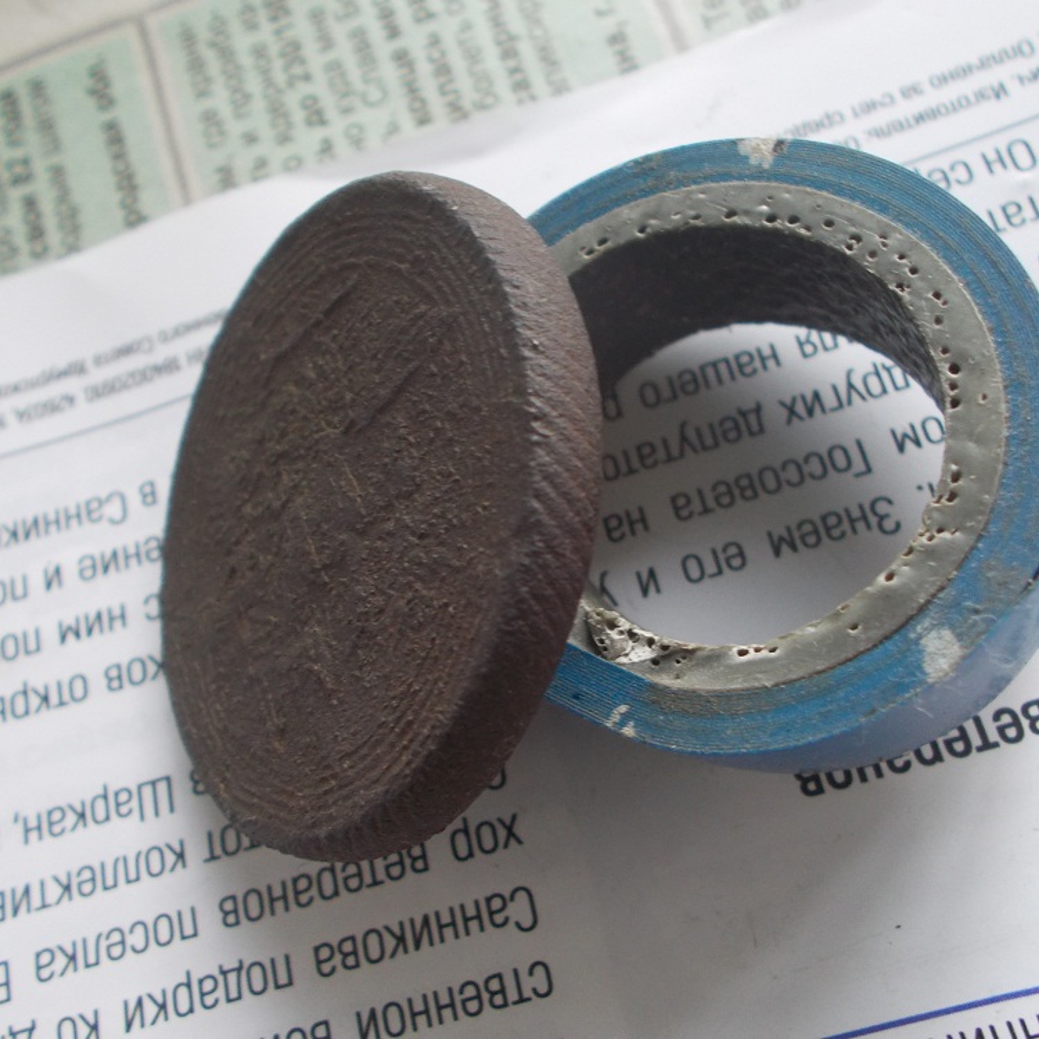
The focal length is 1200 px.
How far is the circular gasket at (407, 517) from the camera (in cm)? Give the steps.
Edges: (451, 179), (312, 860)
Actual span ≈ 4.9 cm
Span in the image = √((451 - 312)² + (860 - 179)²) = 695 px
Distance from the camera = focal length · actual span / span in the image = 1200 · 4.9 / 695 = 8.5 cm
